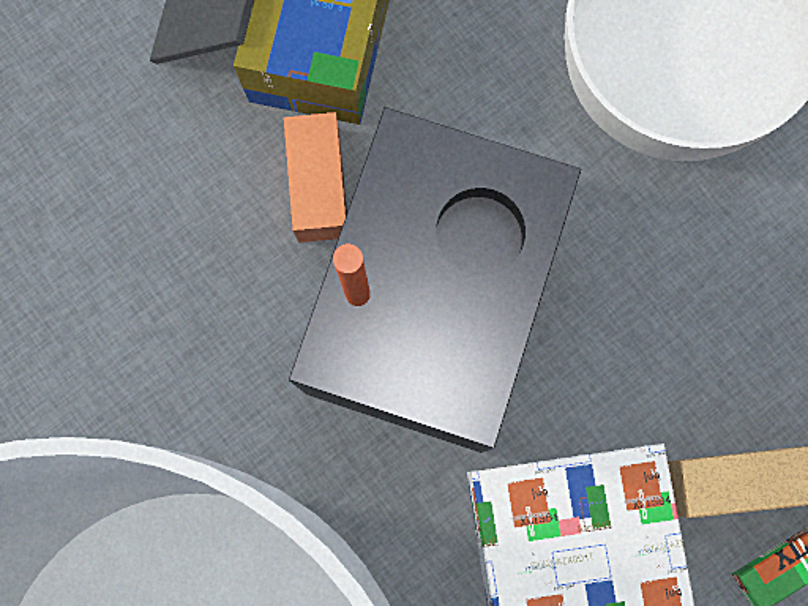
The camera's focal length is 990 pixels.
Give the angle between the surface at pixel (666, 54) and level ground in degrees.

approximately 0 degrees

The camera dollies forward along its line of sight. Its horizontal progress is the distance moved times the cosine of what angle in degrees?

approximately 80 degrees

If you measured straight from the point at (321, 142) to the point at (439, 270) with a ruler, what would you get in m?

approximately 0.106 m

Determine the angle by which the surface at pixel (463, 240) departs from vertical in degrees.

approximately 90 degrees

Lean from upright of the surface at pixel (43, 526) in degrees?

approximately 7 degrees

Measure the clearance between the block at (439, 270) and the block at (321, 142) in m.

approximately 0.006 m

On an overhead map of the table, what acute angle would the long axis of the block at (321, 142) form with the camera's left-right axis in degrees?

approximately 84 degrees

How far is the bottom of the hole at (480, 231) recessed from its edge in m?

approximately 0.015 m

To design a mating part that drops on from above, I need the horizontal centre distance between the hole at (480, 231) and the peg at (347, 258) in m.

approximately 0.059 m

